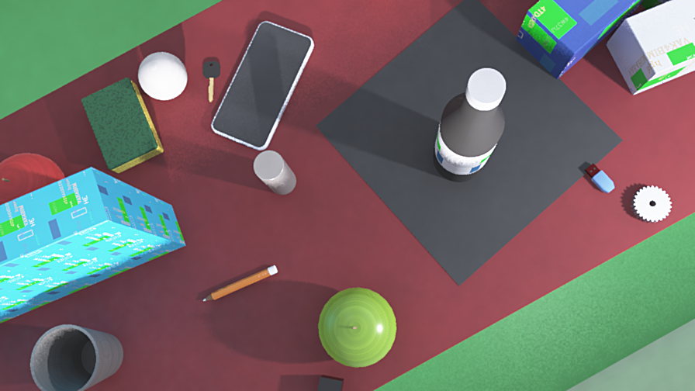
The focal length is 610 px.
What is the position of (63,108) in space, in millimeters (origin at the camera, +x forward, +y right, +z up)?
(771, -359, 109)

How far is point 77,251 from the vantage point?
0.578 meters

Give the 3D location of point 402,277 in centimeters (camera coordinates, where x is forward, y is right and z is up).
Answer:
(69.7, 6.3, -9.4)

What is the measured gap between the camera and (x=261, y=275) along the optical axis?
702mm

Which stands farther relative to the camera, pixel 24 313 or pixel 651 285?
pixel 651 285

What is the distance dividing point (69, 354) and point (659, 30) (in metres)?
0.743

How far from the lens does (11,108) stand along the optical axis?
1616 millimetres

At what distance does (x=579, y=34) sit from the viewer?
0.657 meters

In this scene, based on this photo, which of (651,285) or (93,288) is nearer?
(93,288)

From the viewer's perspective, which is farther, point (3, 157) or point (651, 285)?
point (651, 285)

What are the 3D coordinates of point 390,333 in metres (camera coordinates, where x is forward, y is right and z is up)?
(0.629, 0.044, -0.142)

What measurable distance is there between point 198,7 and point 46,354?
1.190 metres

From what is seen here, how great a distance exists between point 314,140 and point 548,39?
0.289 m

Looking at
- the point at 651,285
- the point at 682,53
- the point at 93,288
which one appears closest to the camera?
the point at 682,53

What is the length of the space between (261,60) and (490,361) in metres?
0.952

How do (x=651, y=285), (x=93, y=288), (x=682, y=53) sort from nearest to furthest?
(x=682, y=53)
(x=93, y=288)
(x=651, y=285)

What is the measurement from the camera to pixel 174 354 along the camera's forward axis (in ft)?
2.300

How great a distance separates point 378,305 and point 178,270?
0.250 meters

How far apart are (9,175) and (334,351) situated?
41.0 centimetres

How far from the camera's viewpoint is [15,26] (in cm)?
166.1

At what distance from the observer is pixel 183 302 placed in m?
0.712

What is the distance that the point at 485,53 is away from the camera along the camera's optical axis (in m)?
0.739

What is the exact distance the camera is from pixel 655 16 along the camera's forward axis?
663 mm
